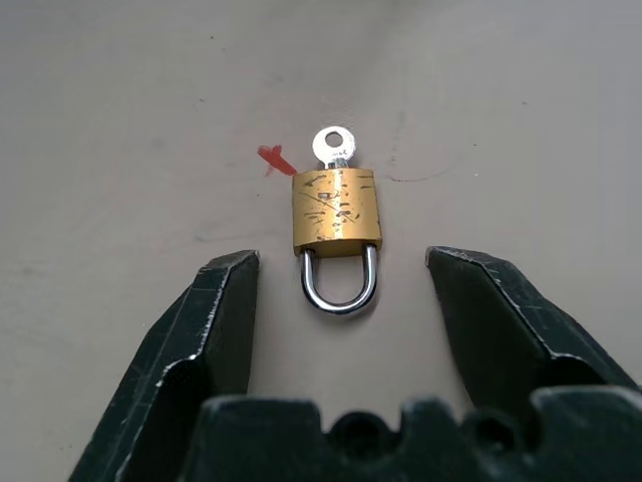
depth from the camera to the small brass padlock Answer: 4.0 inches
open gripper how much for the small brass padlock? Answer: 0.9 inches
